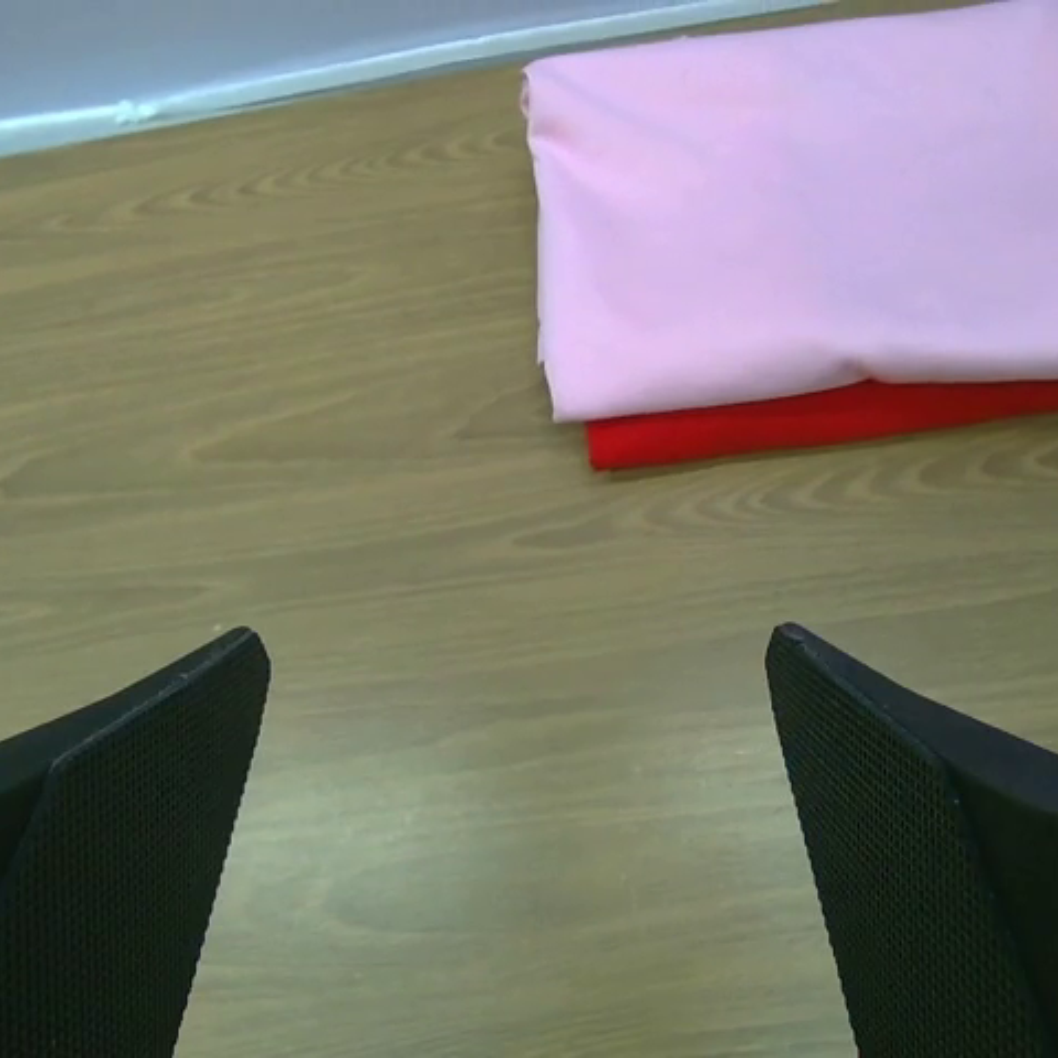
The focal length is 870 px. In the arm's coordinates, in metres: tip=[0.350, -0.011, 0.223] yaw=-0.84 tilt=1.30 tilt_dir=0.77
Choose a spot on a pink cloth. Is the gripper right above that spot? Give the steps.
Pink cloth: at (940, 197)
Where the gripper would land: (615, 802)
Offset right in the image ≈ 0.150 m
Offset up in the image ≈ 0.230 m
Image right, in the arm's axes = (cos(yaw), sin(yaw)) = (cos(-0.84), sin(-0.84)) = (0.667, -0.745)
Image up, in the arm's axes = (-sin(yaw), cos(yaw)) = (0.745, 0.667)
Move = offset right * image right + offset up * image up = 0.150 * (0.667, -0.745) + 0.230 * (0.745, 0.667) = (0.271, 0.042) m
Target = tip + move = (0.350, -0.011) + (0.271, 0.042) = (0.621, 0.031) m
Distance to move = sqrt(0.271^2 + 0.042^2) = 0.274 m
Lined up (within 0.02 m)? 0.274 >= 0.02, so no
